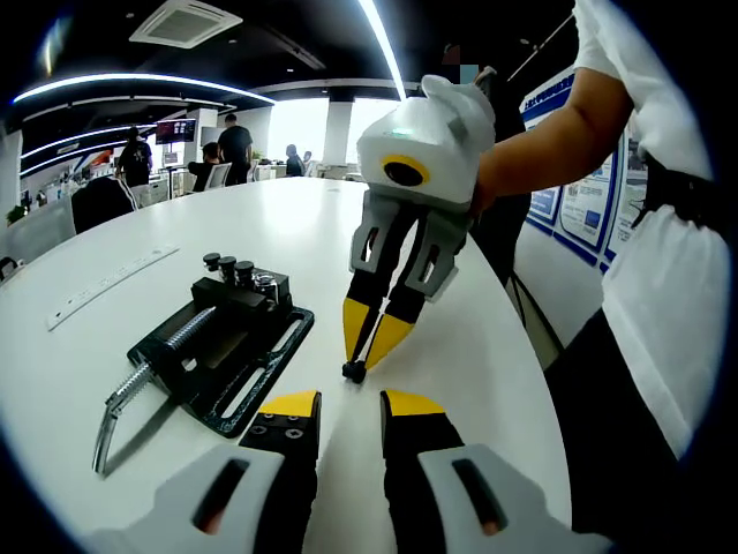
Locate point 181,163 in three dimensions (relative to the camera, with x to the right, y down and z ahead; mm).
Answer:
(-2554, -1680, 2496)

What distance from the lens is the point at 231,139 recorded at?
7.944 feet

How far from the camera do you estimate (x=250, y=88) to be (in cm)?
368.8

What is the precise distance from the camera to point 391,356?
21.0 centimetres

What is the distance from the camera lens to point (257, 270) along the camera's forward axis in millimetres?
231

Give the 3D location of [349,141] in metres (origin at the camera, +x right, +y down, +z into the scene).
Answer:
(-0.210, -3.094, 4.792)

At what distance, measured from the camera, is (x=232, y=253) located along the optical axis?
36.2cm

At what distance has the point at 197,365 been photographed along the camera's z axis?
137 mm

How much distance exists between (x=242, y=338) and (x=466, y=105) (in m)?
0.216

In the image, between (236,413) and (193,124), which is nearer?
(236,413)

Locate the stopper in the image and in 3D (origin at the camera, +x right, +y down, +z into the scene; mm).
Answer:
[354, 369], at (-4, 67, 173)

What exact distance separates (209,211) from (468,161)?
723 millimetres

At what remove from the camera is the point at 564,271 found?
1.516 meters

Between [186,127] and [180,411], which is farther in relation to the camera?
[186,127]

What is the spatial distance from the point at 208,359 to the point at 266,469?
0.132m

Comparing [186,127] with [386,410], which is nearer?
[386,410]

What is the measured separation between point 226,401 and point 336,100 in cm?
596.4

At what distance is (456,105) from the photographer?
0.332 ft
